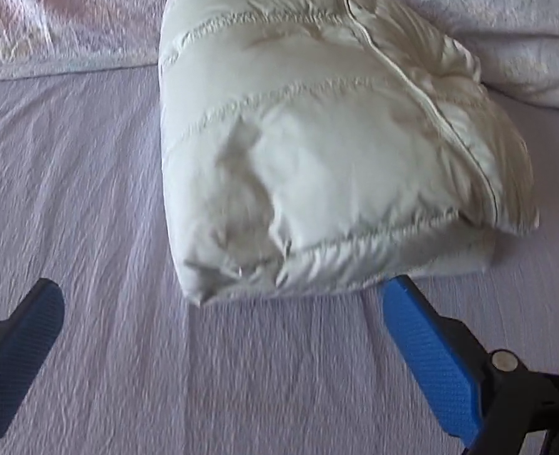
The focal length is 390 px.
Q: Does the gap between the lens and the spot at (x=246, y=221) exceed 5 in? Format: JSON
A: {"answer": true}
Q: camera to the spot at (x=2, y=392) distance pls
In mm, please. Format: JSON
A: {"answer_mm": 66}
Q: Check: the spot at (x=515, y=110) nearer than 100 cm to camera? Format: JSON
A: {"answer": true}
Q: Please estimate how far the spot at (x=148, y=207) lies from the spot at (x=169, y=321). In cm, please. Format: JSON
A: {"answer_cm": 9.3}
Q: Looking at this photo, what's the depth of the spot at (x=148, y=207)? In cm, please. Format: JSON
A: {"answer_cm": 28.5}
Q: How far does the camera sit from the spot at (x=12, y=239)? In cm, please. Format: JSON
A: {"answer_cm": 24.4}
